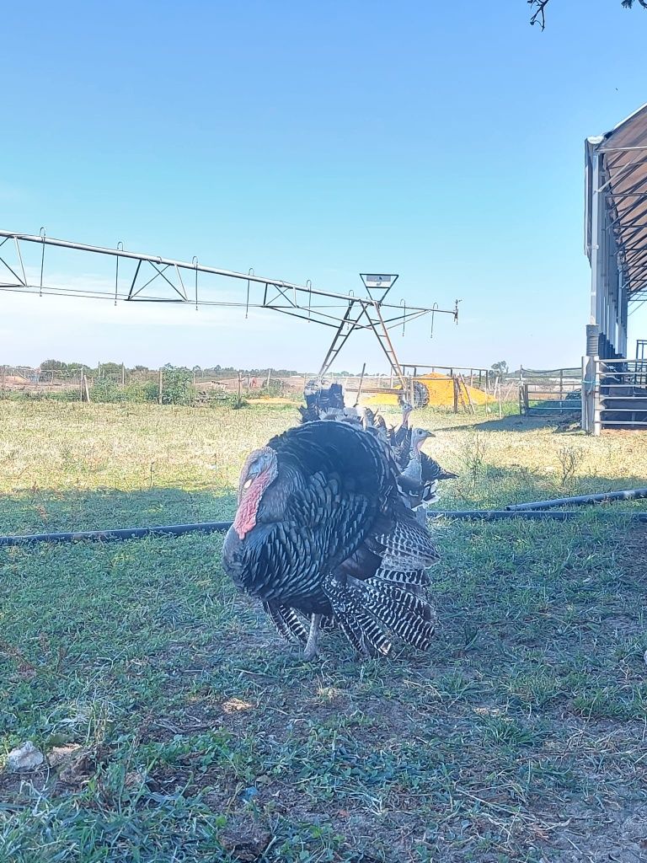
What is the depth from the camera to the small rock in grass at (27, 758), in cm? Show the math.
Edge pixels: (5, 760), (44, 759)
Actual size across the view ≈ 16.2 cm
Size in the image = √((44 − 5)² + (760 − 759)²) = 39 px
Focal length ≈ 680 px
Depth = focal length × actual size ÷ size in the image = 680 × 16.2 ÷ 39 = 282.5 cm
